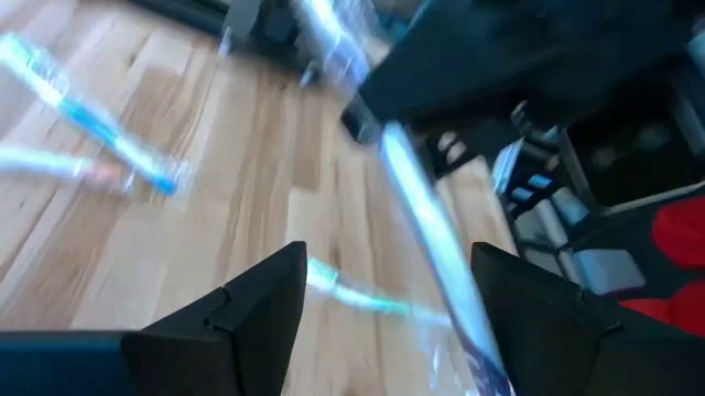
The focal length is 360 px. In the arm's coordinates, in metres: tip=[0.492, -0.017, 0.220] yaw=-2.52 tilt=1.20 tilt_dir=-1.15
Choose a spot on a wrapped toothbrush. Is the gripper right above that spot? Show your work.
Wrapped toothbrush: pixel (418, 209)
Going straight down, the gripper lands at: (387, 263)
Gap right in the image ≈ 0.001 m
Gap up in the image ≈ 0.008 m
Image right, in the arm's axes = (cos(yaw), sin(yaw)) = (cos(-2.52), sin(-2.52)) = (-0.813, -0.582)
Image up, in the arm's axes = (-sin(yaw), cos(yaw)) = (0.582, -0.813)
Move = gap right * image right + gap up * image up = 0.001 * (-0.813, -0.582) + 0.008 * (0.582, -0.813) = (0.004, -0.007) m
Target = tip + move = (0.492, -0.017) + (0.004, -0.007) = (0.496, -0.024) m
Length of the move = sqrt(0.004^2 + (-0.007)^2) = 0.008 m
Lined up (within 0.02 m)? 0.008 < 0.02, so yes
